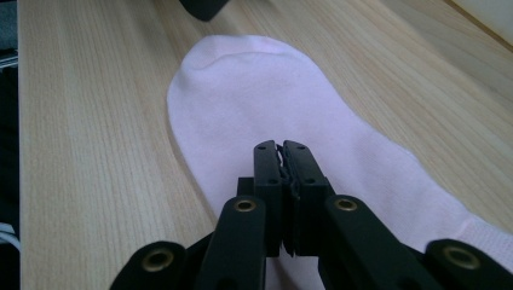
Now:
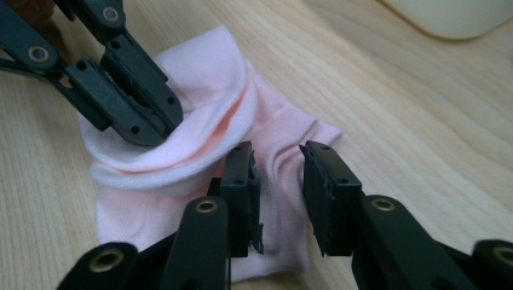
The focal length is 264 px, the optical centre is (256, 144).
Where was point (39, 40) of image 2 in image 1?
moved
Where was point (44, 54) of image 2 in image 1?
moved
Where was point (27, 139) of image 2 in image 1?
[131, 120]
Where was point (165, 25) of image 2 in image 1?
[269, 28]
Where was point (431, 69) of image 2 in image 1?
out of view
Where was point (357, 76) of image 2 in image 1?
[475, 110]
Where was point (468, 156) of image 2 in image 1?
out of view
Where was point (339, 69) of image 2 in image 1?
[455, 99]
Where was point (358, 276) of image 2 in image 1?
on the gripper
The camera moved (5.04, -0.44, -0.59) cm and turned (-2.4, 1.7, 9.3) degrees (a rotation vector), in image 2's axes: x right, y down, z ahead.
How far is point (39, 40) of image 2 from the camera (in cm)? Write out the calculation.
In image 1: it moved, so can't triangulate
Depth ~ 8.3 cm
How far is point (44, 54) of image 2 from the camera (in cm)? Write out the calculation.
In image 1: it moved, so can't triangulate
Depth ~ 8.4 cm
